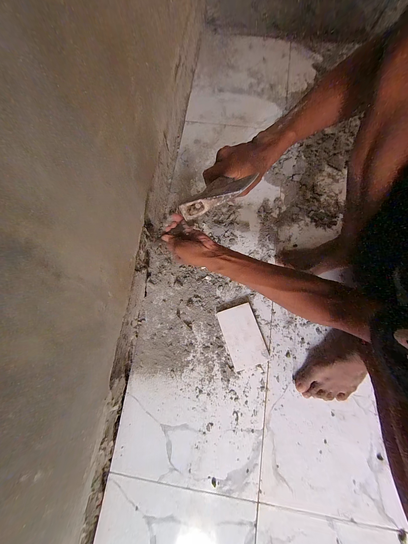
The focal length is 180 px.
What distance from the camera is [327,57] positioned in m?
0.624

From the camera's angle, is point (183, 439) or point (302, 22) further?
point (302, 22)

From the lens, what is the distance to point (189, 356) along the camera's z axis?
443 millimetres

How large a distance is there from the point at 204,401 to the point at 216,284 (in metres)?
0.278

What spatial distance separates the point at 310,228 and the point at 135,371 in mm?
599

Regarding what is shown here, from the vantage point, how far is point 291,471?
0.385m

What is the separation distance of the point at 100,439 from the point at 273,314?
0.446 meters

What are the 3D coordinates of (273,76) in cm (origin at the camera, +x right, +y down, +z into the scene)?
(24.0, -66.9, 61.3)

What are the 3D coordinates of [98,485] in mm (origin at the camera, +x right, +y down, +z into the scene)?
(-213, 429, 360)

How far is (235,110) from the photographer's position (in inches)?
23.15

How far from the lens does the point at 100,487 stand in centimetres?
37.4

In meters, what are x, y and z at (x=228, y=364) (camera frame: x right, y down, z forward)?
(0.060, 0.226, 0.437)

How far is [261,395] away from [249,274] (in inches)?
12.09

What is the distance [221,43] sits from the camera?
24.73 inches

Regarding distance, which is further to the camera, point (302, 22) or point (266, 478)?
point (302, 22)

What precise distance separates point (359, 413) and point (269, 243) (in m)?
0.445

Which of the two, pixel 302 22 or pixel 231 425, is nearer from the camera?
pixel 231 425

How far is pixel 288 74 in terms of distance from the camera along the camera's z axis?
60.7 centimetres

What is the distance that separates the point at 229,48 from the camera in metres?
0.631

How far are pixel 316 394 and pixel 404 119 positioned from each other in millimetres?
543

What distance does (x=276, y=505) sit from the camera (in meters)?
0.374
